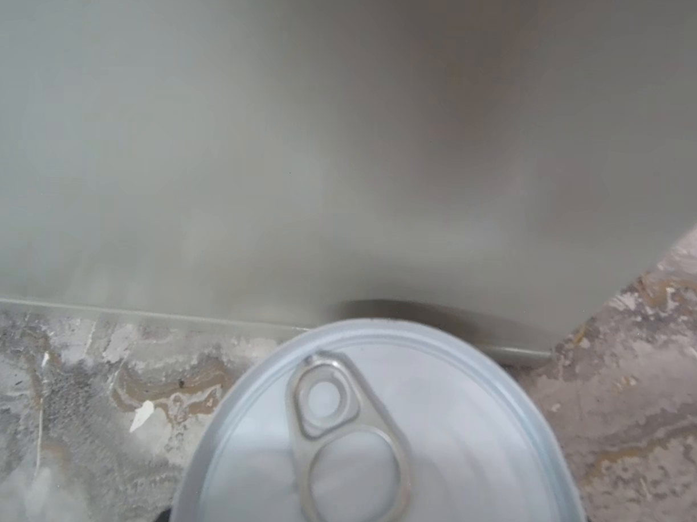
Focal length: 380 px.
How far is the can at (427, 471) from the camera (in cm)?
7.2
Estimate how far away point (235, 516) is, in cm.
7.4
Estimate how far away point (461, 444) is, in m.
0.071
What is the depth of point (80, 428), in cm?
16.2
